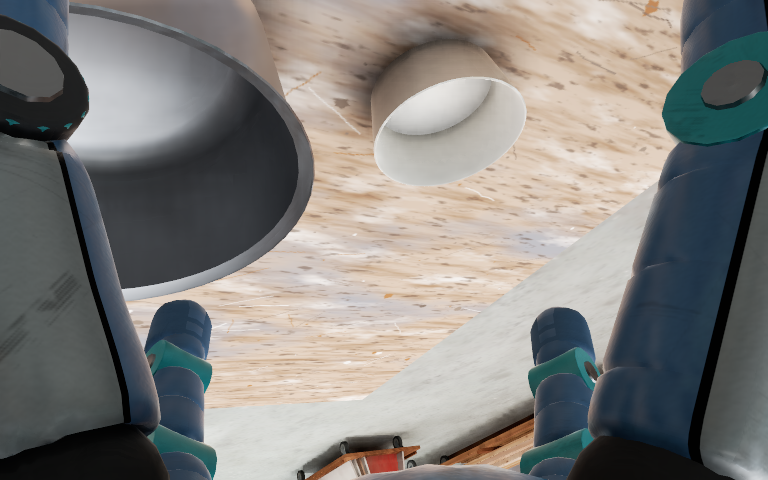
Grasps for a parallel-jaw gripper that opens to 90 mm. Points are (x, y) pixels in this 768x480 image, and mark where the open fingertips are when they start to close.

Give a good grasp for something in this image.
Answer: [[475, 100], [535, 91]]

